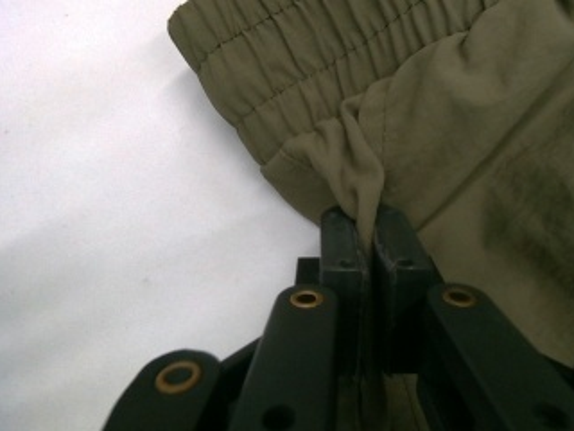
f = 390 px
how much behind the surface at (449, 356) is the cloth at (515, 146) about 4.5 cm
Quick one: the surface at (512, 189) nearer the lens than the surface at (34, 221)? yes
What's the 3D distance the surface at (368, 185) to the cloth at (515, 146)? about 4.6 cm
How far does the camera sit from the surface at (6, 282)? about 12.1 cm
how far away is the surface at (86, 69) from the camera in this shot about 13.8 cm
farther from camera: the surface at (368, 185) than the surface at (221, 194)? no
